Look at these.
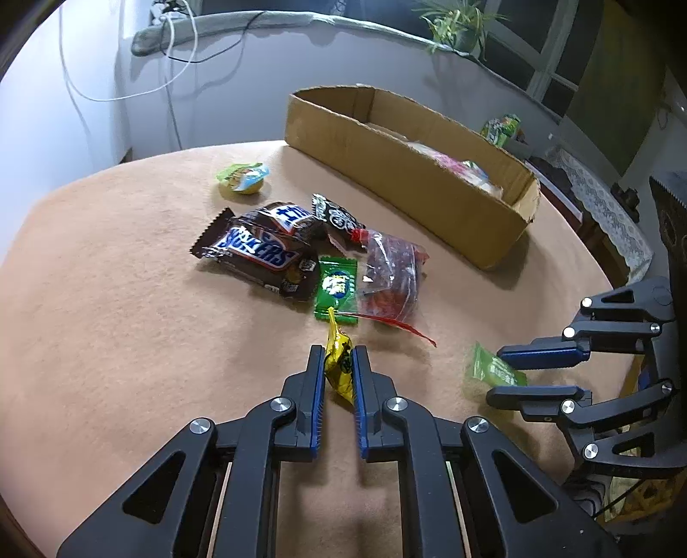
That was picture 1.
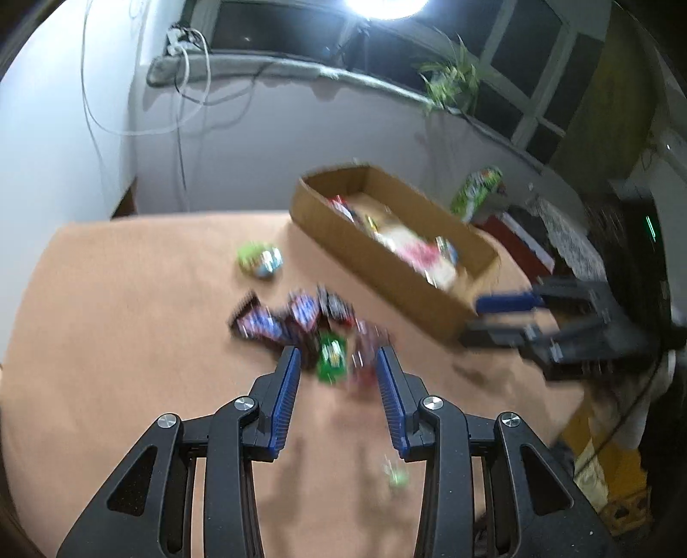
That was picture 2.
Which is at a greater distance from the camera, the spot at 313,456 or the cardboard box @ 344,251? the cardboard box @ 344,251
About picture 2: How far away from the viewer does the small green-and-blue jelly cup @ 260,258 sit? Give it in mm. 257 millimeters
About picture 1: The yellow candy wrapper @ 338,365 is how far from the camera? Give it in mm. 112 millimeters
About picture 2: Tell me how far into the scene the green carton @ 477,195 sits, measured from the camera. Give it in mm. 845 millimeters
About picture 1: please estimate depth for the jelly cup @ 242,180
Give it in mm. 185 millimeters
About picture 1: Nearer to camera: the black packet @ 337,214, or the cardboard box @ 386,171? the black packet
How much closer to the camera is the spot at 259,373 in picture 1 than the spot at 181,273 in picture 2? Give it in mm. 113 millimeters
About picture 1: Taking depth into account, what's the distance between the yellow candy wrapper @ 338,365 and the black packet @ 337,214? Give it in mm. 102 millimeters
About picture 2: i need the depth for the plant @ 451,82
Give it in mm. 524 millimeters
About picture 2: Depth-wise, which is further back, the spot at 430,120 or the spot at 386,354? the spot at 430,120
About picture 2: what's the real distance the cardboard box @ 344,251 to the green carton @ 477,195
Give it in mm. 799 millimeters
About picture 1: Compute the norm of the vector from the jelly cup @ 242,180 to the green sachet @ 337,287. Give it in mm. 114 millimeters
